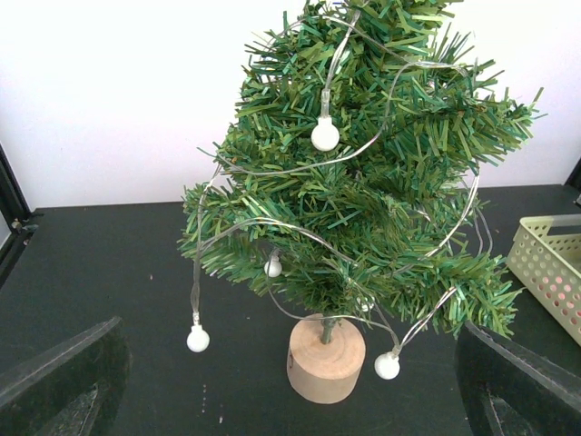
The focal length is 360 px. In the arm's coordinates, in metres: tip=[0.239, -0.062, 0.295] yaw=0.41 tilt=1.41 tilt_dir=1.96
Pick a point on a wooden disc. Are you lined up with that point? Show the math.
Wooden disc: at (323, 371)
Spot straight below the gripper: below the picture
Error right in the picture ≈ 0.047 m
Error up in the picture ≈ 0.144 m
Picture right, in the arm's axes = (cos(yaw), sin(yaw)) = (cos(0.41), sin(0.41)) = (0.917, 0.399)
Picture up, in the arm's axes = (-sin(yaw), cos(yaw)) = (-0.399, 0.917)
Move = error right × picture right + error up × picture up = 0.047 × (0.917, 0.399) + 0.144 × (-0.399, 0.917) = (-0.014, 0.151) m
Target = tip + move = (0.239, -0.062) + (-0.014, 0.151) = (0.225, 0.089) m
Distance to move = √((-0.014)² + 0.151²) = 0.152 m
Lined up (within 0.02 m)? 0.152 ≥ 0.02, so no
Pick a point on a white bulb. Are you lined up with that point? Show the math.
White bulb: at (325, 133)
Spot straight below the gripper: below the picture
Error right in the picture ≈ 0.015 m
Error up in the picture ≈ 0.122 m
Picture right, in the arm's axes = (cos(yaw), sin(yaw)) = (cos(0.41), sin(0.41)) = (0.917, 0.399)
Picture up, in the arm's axes = (-sin(yaw), cos(yaw)) = (-0.399, 0.917)
Move = error right × picture right + error up × picture up = 0.015 × (0.917, 0.399) + 0.122 × (-0.399, 0.917) = (-0.035, 0.118) m
Target = tip + move = (0.239, -0.062) + (-0.035, 0.118) = (0.204, 0.056) m
Distance to move = √((-0.035)² + 0.118²) = 0.123 m
Lined up (within 0.02 m)? 0.123 ≥ 0.02, so no
